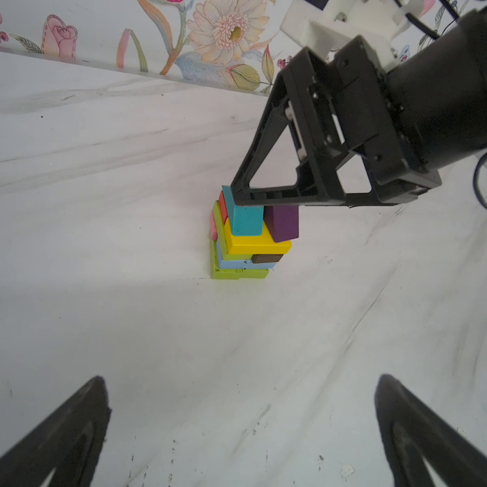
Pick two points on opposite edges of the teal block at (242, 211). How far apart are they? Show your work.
Actual size ≈ 3.3 cm
Edge pixels: (227, 211), (263, 211)
Apparent size = 263 - 227 = 36 px
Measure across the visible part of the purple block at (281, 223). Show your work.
Actual size ≈ 3.1 cm
Edge pixels: (266, 224), (298, 223)
Apparent size = √((298 - 266)² + (224 - 223)²) = 32 px
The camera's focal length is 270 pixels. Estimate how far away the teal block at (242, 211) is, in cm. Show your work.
Depth = focal length · actual size / apparent size = 270 · 3.3 / 36 = 24.8 cm
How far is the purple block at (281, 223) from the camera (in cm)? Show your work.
Depth = focal length · actual size / apparent size = 270 · 3.1 / 32 = 26.2 cm
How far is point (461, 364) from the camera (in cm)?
31.6
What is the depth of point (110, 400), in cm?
20.9
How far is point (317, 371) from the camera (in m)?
0.265
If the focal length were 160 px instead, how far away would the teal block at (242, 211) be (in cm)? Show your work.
Depth = focal length · actual size / apparent size = 160 · 3.3 / 36 = 14.7 cm
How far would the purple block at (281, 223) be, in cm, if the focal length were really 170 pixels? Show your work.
Depth = focal length · actual size / apparent size = 170 · 3.1 / 32 = 16.5 cm
